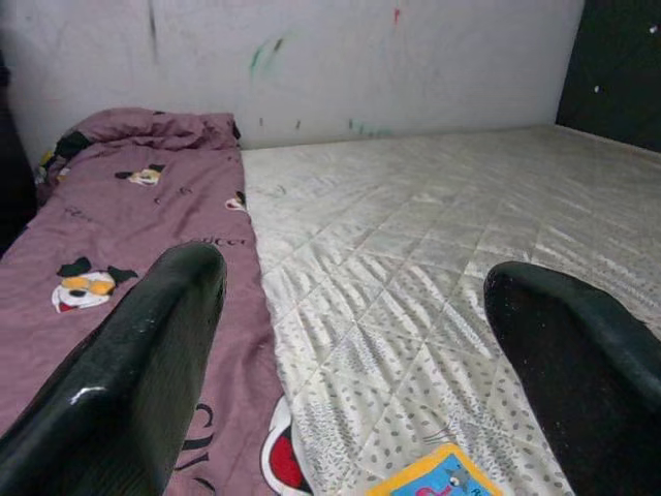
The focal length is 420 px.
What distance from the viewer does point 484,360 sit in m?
0.497

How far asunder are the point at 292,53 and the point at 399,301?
36.81 inches

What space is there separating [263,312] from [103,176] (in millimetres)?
674

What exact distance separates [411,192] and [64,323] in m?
0.725

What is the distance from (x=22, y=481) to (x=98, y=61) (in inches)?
51.24

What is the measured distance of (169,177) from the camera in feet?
3.186

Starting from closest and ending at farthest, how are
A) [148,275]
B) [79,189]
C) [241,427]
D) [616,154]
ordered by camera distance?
[148,275] < [241,427] < [79,189] < [616,154]

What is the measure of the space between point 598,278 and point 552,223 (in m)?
0.205

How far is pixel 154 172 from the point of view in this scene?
1.000 m

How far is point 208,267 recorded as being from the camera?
9.1 centimetres

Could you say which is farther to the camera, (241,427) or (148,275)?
(241,427)

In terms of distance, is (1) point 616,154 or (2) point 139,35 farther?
(1) point 616,154

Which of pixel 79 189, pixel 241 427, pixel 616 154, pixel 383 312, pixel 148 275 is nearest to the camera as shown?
pixel 148 275

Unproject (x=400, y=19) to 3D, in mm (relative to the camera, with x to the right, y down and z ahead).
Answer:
(208, -707, 1285)

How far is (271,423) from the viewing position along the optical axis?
1.286 feet

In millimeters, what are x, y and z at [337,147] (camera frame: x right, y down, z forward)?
(13, -317, 1322)

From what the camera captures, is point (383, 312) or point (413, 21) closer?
point (383, 312)

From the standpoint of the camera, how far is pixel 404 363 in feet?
1.620

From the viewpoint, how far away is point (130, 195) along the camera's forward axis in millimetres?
886

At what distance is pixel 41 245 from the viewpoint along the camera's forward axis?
709mm

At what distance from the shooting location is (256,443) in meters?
0.374

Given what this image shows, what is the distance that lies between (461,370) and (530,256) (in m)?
0.323

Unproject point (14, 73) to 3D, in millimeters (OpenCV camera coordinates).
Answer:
(-799, -437, 1047)
